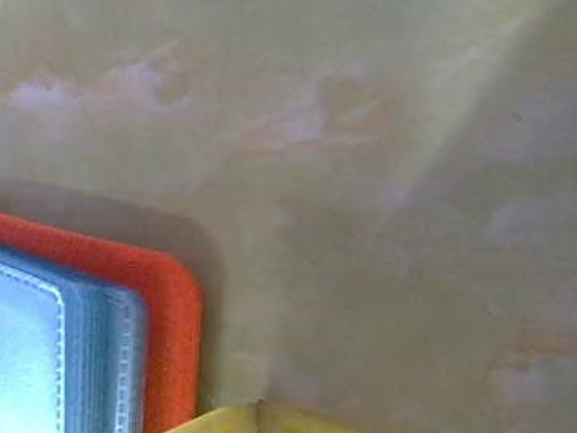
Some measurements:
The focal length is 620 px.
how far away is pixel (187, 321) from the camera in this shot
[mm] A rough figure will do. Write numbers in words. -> ninety-seven millimetres
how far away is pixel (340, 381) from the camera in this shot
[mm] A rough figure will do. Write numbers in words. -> ninety millimetres
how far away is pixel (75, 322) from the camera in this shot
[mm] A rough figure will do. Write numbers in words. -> ninety-one millimetres
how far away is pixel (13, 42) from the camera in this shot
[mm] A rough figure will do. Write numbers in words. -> one hundred eleven millimetres
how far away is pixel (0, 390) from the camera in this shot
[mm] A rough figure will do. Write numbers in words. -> ninety-eight millimetres
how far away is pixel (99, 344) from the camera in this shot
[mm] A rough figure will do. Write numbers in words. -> ninety-three millimetres
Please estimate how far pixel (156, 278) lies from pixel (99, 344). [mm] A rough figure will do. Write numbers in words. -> thirteen millimetres
